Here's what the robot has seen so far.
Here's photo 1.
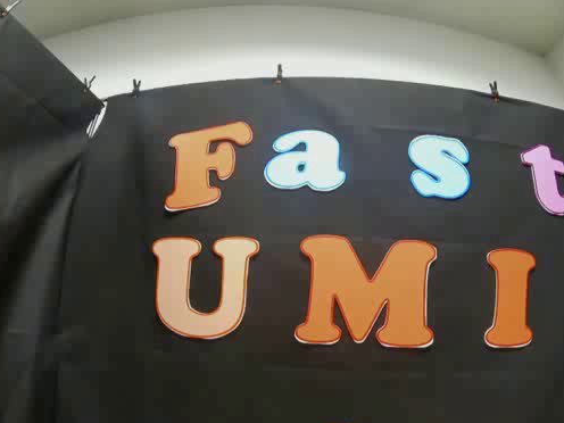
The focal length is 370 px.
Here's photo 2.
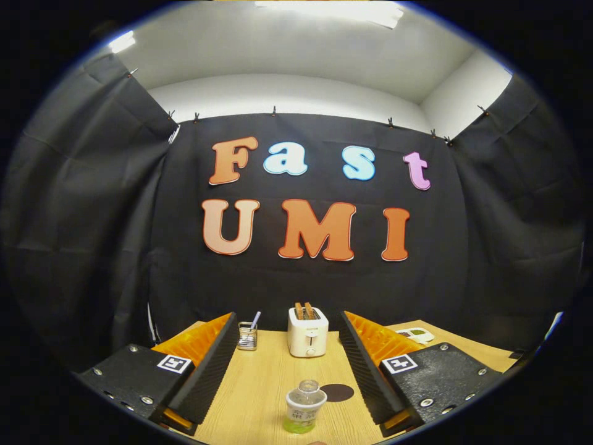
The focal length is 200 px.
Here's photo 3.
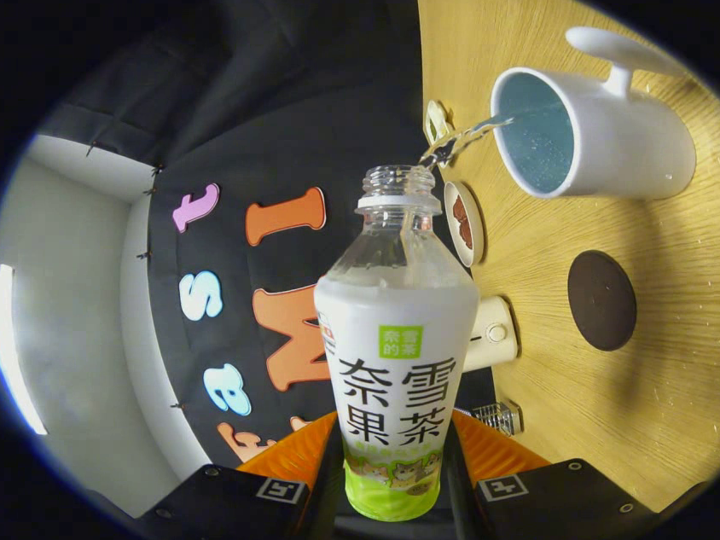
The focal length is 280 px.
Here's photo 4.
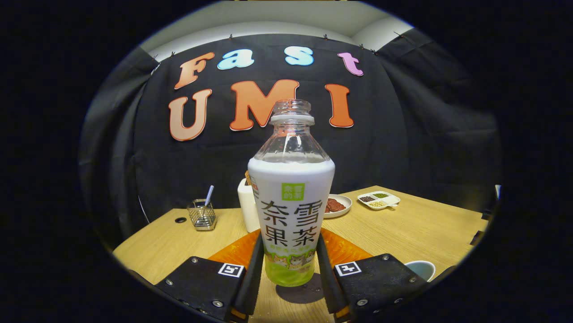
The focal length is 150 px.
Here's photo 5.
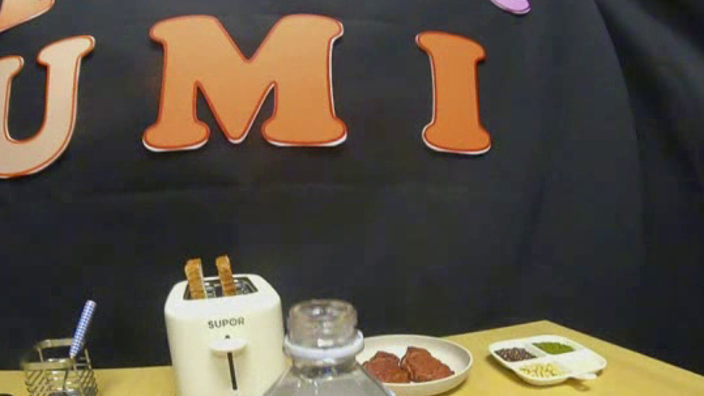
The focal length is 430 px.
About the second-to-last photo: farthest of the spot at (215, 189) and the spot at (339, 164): spot at (339, 164)
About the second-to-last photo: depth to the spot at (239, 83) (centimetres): 58.7
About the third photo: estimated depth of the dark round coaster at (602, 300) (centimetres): 16.7
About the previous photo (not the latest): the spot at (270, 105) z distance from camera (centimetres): 62.2
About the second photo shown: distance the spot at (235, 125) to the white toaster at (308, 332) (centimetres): 129.1
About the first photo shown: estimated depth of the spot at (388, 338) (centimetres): 78.9
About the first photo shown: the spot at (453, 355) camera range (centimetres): 76.3
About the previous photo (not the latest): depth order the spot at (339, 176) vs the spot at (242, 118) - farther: spot at (339, 176)
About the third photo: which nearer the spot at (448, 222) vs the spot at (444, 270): spot at (444, 270)
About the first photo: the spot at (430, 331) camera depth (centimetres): 79.0
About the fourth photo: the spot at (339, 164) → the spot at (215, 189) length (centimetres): 62.4
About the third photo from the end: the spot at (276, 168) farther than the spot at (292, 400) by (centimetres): 12.7
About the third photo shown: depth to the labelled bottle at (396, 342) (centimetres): 7.7
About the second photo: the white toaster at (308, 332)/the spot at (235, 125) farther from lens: spot at (235, 125)
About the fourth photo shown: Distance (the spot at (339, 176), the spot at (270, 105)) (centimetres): 52.8
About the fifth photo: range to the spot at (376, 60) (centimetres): 77.0
